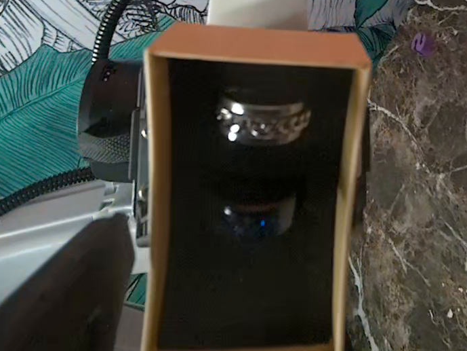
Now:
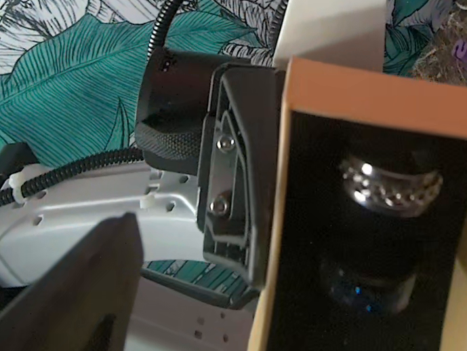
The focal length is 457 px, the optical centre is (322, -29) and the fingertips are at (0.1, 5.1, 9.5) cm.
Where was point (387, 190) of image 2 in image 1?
[253, 122]
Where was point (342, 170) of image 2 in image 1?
[217, 114]
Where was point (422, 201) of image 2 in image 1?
[289, 129]
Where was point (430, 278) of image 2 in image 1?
[315, 209]
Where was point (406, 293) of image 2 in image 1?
[288, 214]
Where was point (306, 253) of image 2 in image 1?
[193, 199]
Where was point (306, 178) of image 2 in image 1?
[189, 128]
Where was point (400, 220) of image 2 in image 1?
[275, 153]
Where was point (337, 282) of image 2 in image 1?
[224, 221]
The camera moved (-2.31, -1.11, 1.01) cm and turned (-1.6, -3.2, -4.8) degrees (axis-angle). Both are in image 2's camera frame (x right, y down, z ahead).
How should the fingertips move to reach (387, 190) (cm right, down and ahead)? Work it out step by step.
Match in image 1: (253, 122)
Lens distortion: small
With the camera's turn undone = (253, 122) rotated by (1.6, 3.2, 4.8) degrees = (268, 102)
Parallax in x = 268 − 387 = -119 px
Pixels from centre = 268 − 322 = -54 px
Depth = (focal length × move right − pixels from centre × move ahead) ÷ parallax = (457 × (-2.31) − (-54) × 1.01) ÷ (-119) = (-1055.67 − (-54.54)) ÷ (-119) = -1001.13 ÷ (-119) = 8.4 cm
Right of the camera ≈ 1.2 cm
Down from the camera ≈ 3.8 cm
Offset = (right, down, depth) − fingertips = (1.2, 3.8, 8.4) − (0.1, 5.1, 9.5) = (1.1, -1.3, -1.1) cm
Between the fingers? maybe
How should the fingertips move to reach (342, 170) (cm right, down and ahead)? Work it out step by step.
Match in image 1: (217, 114)
Lens distortion: small
With the camera's turn undone = (217, 114) rotated by (1.6, 3.2, 4.8) degrees = (233, 91)
Parallax in x = 233 − 342 = -109 px
Pixels from centre = 233 − 322 = -89 px
Depth = (focal length × move right − pixels from centre × move ahead) ÷ parallax = (457 × (-2.31) − (-89) × 1.01) ÷ (-109) = (-1055.67 − (-89.89)) ÷ (-109) = -965.78 ÷ (-109) = 8.9 cm
Right of the camera ≈ 0.4 cm
Down from the camera ≈ 3.6 cm
Offset = (right, down, depth) − fingertips = (0.4, 3.6, 8.9) − (0.1, 5.1, 9.5) = (0.3, -1.5, -0.6) cm
Between the fingers? maybe
